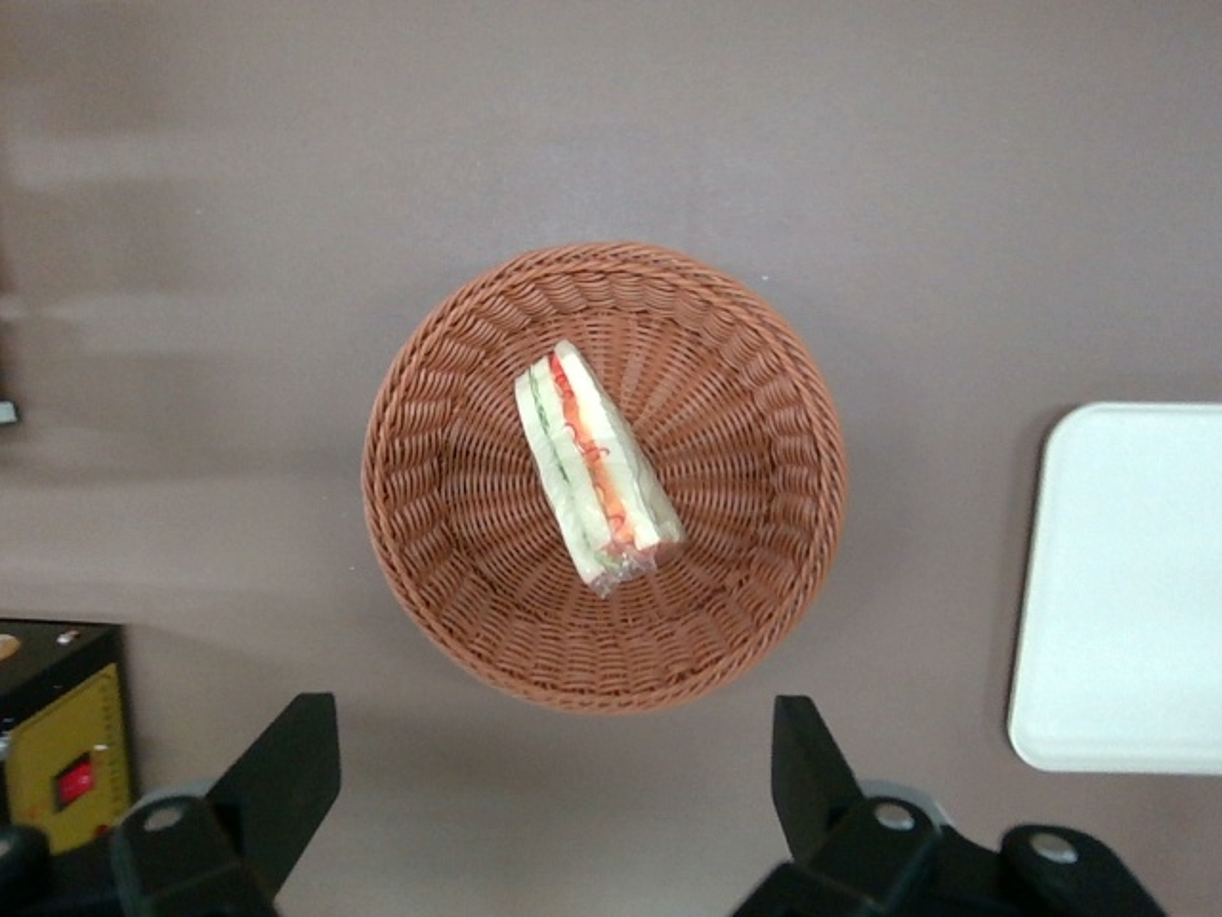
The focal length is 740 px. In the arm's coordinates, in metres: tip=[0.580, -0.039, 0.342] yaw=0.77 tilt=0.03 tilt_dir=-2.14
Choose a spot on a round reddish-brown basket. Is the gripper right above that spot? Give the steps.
Round reddish-brown basket: at (718, 390)
Going straight down, the gripper lands at: (604, 491)
Error right in the picture ≈ 0.071 m
Error up in the picture ≈ 0.046 m
Picture right, in the arm's axes = (cos(yaw), sin(yaw)) = (cos(0.77), sin(0.77)) = (0.718, 0.696)
Picture up, in the arm's axes = (-sin(yaw), cos(yaw)) = (-0.696, 0.718)
Move = error right · picture right + error up · picture up = 0.071 · (0.718, 0.696) + 0.046 · (-0.696, 0.718) = (0.019, 0.082) m
Target = tip + move = (0.580, -0.039) + (0.019, 0.082) = (0.599, 0.043) m
Distance to move = √(0.019² + 0.082²) = 0.084 m
Lined up (within 0.02 m)? 0.084 ≥ 0.02, so no
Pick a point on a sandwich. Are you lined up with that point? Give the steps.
Sandwich: at (617, 520)
Going straight down, the gripper lands at: (604, 491)
Error right in the picture ≈ 0.007 m
Error up in the picture ≈ -0.013 m
Picture right, in the arm's axes = (cos(yaw), sin(yaw)) = (cos(0.77), sin(0.77)) = (0.718, 0.696)
Picture up, in the arm's axes = (-sin(yaw), cos(yaw)) = (-0.696, 0.718)
Move = error right · picture right + error up · picture up = 0.007 · (0.718, 0.696) + (-0.013) · (-0.696, 0.718) = (0.014, -0.004) m
Target = tip + move = (0.580, -0.039) + (0.014, -0.004) = (0.594, -0.043) m
Distance to move = √(0.014² + (-0.004)²) = 0.015 m
Lined up (within 0.02 m)? 0.015 < 0.02, so yes
